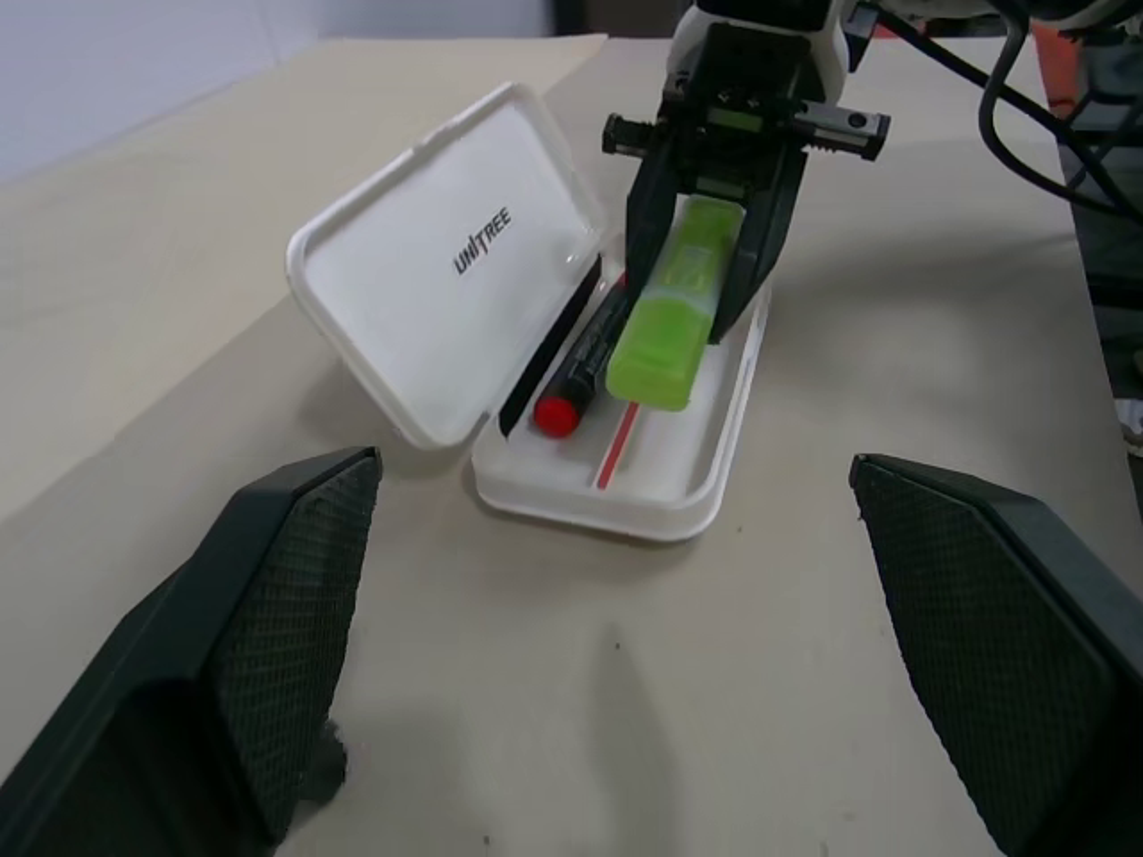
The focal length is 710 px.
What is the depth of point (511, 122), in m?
0.323
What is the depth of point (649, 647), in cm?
21.2
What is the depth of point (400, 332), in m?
0.251
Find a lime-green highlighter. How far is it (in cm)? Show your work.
Pixel: (656, 357)
Opposite edges: (644, 290), (715, 313)
Span in pixels = sqrt((715 - 644)^2 + (313 - 290)^2) = 75 px
Physical span: about 2.4 cm
Distance from the camera = focal length * physical span / span in pixels = 710 * 2.4 / 75 = 22.7 cm
